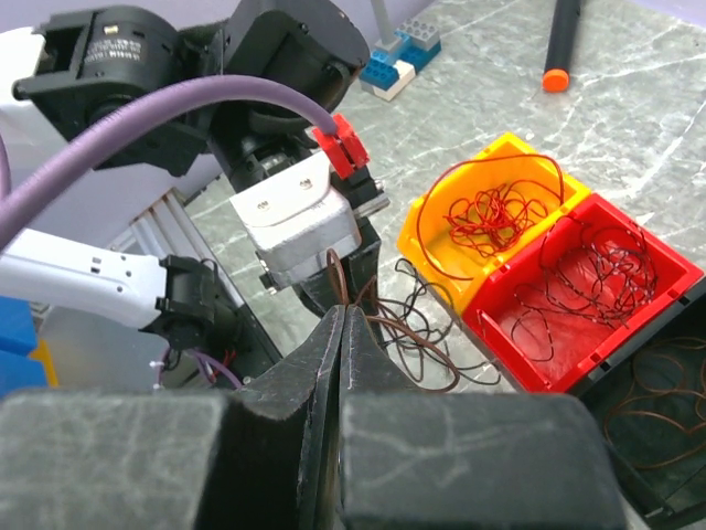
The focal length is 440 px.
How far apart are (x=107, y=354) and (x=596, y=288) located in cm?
64.4

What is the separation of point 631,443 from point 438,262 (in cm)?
26.5

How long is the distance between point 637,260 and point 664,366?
4.16 inches

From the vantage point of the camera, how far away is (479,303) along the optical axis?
0.441m

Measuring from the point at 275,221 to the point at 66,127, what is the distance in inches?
5.54

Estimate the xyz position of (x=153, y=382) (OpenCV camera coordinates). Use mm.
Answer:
(-276, 159, 573)

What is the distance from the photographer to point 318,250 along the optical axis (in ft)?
0.604

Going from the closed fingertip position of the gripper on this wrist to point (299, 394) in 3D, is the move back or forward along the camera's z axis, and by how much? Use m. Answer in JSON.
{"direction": "back", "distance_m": 0.074}

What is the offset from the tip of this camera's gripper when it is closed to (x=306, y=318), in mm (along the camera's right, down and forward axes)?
(-65, 53, 406)

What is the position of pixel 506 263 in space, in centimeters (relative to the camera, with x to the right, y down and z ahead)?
(14.3, 0.1, 42.6)

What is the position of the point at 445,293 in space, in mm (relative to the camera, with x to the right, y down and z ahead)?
(93, 34, 479)

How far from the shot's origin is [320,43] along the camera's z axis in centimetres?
21.7

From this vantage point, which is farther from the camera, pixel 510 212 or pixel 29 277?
pixel 510 212

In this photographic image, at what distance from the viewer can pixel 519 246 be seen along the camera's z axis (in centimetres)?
42.9

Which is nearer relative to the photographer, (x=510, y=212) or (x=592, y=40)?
(x=510, y=212)

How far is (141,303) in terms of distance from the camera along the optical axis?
16.49 inches

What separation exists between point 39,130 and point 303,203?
15.9 centimetres

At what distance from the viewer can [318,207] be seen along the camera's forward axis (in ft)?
0.580

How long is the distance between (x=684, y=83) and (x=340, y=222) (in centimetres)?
59.4

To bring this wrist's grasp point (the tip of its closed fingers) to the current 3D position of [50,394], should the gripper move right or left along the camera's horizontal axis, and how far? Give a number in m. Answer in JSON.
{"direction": "left", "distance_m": 0.019}

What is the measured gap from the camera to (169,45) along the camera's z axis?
0.242 m

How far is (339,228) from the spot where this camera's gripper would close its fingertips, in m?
0.046

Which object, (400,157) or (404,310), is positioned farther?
(400,157)

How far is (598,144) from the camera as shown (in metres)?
0.542

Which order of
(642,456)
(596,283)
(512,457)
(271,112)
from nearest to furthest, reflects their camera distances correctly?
(512,457) → (271,112) → (642,456) → (596,283)

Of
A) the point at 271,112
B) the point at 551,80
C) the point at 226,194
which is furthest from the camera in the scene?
the point at 226,194

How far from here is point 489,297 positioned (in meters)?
0.441
